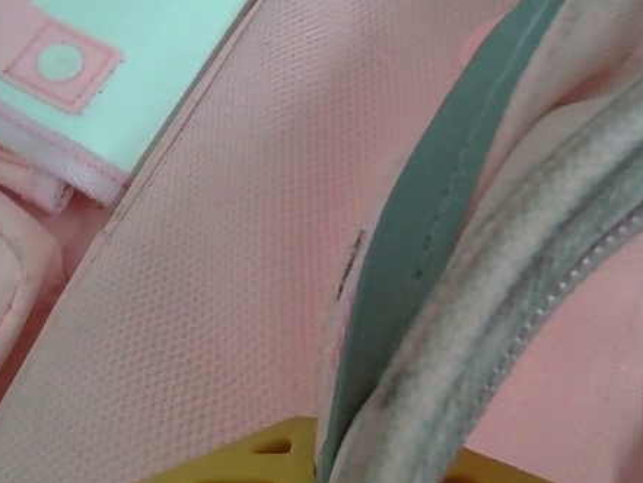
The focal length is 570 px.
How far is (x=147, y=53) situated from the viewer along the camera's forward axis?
16.4cm

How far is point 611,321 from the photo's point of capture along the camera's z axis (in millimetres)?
143

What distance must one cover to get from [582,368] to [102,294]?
121mm

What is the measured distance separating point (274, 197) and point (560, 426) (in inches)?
3.59

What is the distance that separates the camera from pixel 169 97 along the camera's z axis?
0.538 feet

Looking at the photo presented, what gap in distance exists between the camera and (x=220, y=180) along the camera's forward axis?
0.153 m

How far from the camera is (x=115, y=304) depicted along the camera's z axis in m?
0.141

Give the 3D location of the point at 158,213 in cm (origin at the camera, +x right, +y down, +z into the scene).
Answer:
(-4.3, -0.7, 15.0)

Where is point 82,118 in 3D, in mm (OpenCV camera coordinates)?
(-67, -34, 158)

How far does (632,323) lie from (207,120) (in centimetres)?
12.5

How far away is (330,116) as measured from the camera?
0.515ft

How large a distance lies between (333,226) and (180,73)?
6.5 centimetres

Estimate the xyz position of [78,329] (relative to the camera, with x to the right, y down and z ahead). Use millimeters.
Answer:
(-59, 21, 139)

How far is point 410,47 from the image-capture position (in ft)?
0.524

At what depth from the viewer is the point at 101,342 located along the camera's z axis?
0.450 ft

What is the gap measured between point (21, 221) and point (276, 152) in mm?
72

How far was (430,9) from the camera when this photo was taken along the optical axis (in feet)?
0.526

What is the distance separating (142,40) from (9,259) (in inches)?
2.82
